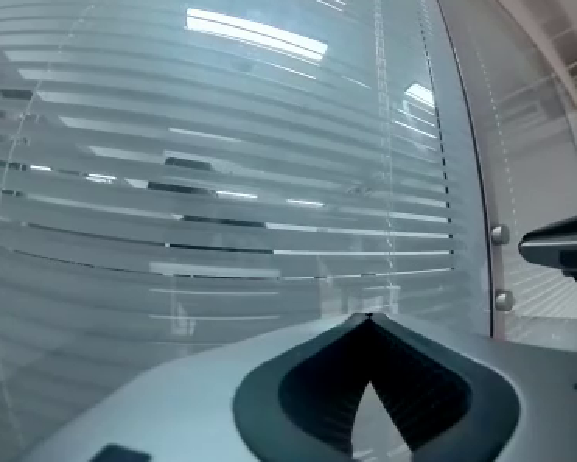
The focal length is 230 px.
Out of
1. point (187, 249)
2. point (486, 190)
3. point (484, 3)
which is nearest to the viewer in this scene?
point (187, 249)

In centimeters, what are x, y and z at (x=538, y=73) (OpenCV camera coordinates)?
(101.8, -68.2, 48.6)

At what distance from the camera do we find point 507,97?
34.0 cm

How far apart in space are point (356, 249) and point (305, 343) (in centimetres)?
13.9

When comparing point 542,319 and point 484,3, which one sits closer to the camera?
point 542,319

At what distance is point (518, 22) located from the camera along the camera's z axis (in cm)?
54.1

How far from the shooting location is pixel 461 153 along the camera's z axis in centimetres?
25.9

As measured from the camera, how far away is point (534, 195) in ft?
1.041

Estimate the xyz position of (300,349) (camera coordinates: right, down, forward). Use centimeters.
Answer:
(0.3, 4.1, 8.0)

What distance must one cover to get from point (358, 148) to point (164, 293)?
210mm

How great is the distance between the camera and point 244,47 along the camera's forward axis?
0.203 meters

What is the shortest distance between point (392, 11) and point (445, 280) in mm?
431

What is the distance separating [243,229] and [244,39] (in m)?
0.190

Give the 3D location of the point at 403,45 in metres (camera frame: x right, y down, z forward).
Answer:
(0.154, -0.281, 0.259)

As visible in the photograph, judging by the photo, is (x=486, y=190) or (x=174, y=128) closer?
(x=174, y=128)

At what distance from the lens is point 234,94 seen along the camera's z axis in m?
0.197

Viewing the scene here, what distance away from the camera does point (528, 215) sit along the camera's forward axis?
30.0 centimetres

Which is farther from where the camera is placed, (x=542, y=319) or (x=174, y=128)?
(x=542, y=319)

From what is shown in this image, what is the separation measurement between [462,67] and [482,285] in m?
0.393

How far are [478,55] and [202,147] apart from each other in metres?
0.596

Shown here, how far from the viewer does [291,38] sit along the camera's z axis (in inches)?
8.48

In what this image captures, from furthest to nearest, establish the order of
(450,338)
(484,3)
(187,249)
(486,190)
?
(484,3) → (486,190) → (187,249) → (450,338)

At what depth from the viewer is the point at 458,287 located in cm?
23.0
